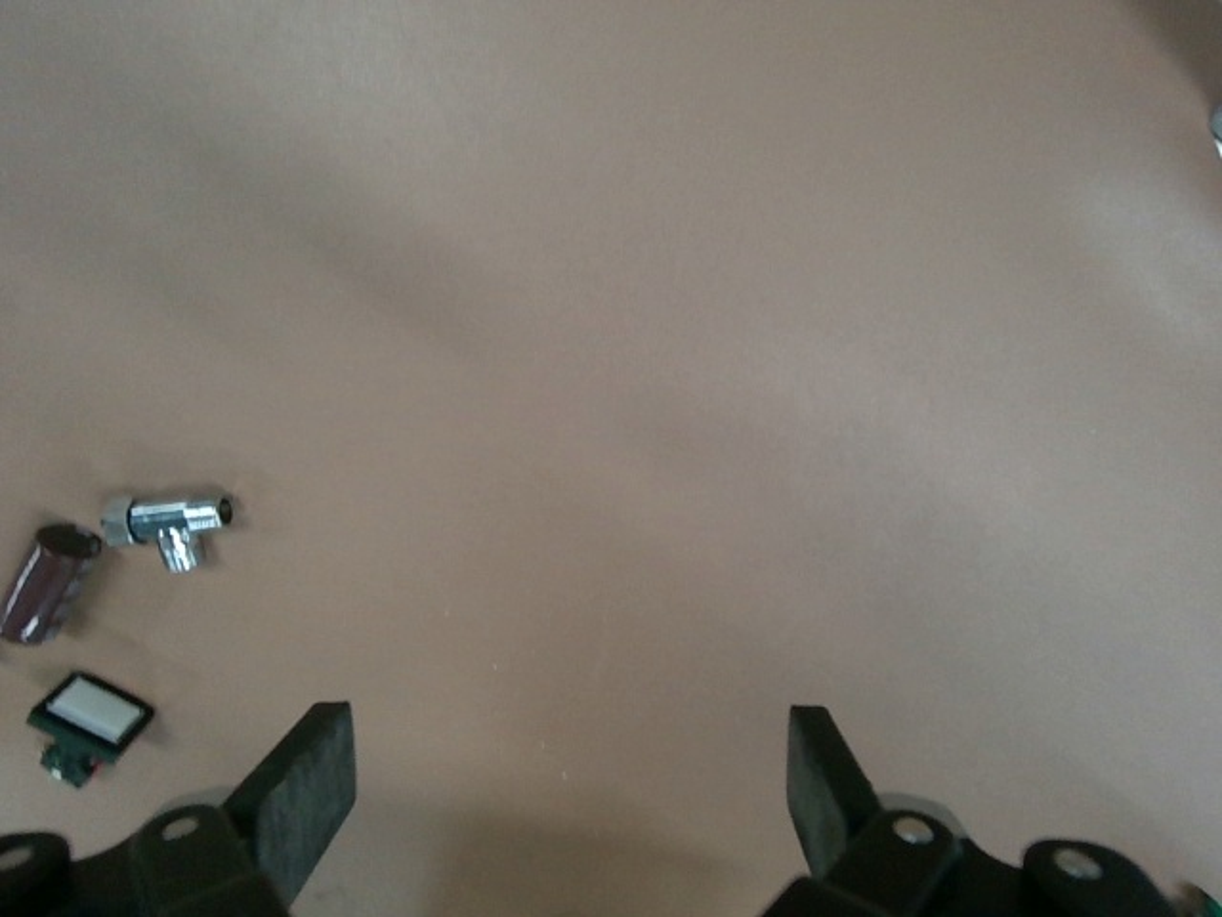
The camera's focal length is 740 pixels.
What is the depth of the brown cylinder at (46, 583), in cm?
37.0
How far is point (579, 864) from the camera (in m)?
0.47
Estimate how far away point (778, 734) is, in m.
0.44
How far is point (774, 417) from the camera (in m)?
0.39
